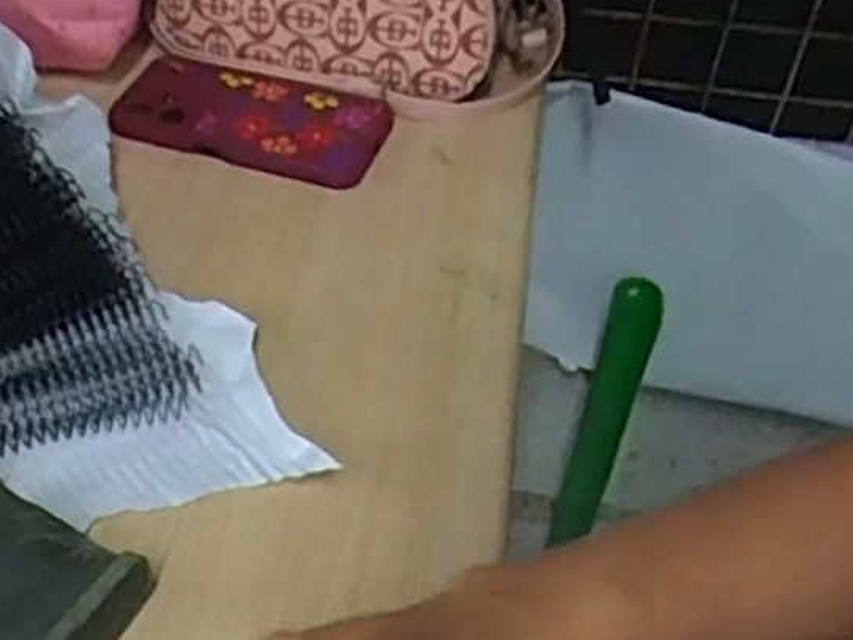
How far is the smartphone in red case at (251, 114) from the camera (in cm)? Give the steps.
Opposite edges: (119, 96), (378, 153)
Real span ≈ 16.5 cm
Span in the image = sqrt((378 - 119)^2 + (153 - 96)^2) = 265 px
Focal length ≈ 1080 px
Distance = focal length * real span / span in the image = 1080 * 16.5 / 265 = 67.2 cm
